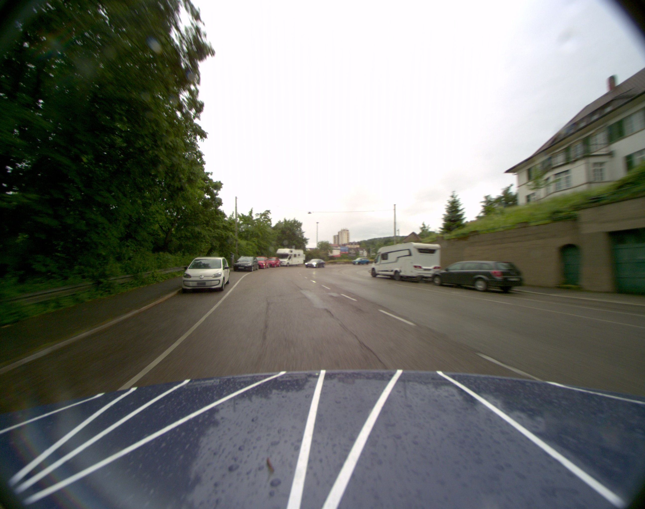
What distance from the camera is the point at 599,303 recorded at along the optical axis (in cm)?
800

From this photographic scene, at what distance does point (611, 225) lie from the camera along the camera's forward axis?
994cm

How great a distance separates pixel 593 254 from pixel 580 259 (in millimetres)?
980

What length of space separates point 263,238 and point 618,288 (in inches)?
1412

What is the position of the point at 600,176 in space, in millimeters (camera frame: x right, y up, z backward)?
(23003, 6670, -18858)

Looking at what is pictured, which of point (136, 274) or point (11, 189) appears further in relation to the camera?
point (136, 274)

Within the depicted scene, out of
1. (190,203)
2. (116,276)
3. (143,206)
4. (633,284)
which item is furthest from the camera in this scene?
(190,203)

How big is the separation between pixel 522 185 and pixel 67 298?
39130 millimetres

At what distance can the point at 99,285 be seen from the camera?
7487 millimetres

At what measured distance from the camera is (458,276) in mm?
11703

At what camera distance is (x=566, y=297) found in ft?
30.8

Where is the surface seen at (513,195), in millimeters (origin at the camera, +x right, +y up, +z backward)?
(26815, 8744, -32061)

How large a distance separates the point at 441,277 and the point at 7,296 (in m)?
16.1

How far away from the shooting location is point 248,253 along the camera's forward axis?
101 feet

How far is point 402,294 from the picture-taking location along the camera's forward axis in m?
10.0

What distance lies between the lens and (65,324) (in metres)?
5.42

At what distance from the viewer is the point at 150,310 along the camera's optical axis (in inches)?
277

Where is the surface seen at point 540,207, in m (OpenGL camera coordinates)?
(16.46, 3.74, -17.19)

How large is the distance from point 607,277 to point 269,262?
90.5 feet

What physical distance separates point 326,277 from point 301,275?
8.71ft

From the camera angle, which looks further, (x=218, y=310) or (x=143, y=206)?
(x=143, y=206)

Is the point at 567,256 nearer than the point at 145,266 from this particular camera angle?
No

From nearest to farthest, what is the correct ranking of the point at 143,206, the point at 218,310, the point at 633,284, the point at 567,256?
the point at 218,310, the point at 633,284, the point at 567,256, the point at 143,206
